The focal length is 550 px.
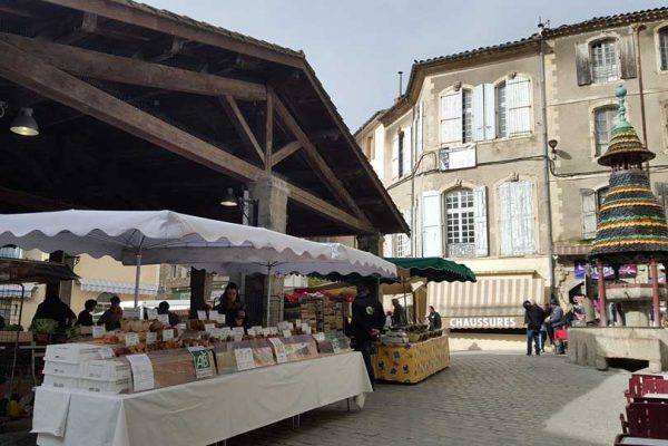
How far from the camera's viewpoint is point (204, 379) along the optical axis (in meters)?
4.32

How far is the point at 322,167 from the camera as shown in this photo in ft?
31.7

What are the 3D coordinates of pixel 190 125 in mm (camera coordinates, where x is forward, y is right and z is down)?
(8875, -2329, -1586)

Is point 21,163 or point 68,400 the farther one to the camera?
point 21,163

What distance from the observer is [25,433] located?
5.28 meters

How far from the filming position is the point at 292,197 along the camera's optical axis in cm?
852

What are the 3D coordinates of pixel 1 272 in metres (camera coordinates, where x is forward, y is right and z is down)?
(6.10, -3.72, 0.55)

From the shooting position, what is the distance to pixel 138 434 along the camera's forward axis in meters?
3.59

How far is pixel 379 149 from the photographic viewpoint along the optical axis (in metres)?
24.1

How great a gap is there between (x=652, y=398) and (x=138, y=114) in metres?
5.34

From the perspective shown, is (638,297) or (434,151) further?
(434,151)

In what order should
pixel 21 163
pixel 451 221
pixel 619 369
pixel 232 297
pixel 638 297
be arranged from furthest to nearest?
pixel 451 221 → pixel 638 297 → pixel 619 369 → pixel 21 163 → pixel 232 297

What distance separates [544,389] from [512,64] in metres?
13.3

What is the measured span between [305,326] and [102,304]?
69.9ft

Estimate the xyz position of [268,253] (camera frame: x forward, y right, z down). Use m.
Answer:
(6.32, -0.75, 0.35)

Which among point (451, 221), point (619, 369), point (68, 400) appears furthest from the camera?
point (451, 221)

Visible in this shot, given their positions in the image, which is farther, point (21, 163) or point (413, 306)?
point (413, 306)

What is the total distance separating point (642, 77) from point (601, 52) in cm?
155

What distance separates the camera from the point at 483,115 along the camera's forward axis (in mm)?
18812

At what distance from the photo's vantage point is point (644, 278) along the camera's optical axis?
53.9 ft

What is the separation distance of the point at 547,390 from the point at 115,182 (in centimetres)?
810

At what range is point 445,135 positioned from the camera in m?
19.3

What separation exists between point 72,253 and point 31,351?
1.37m
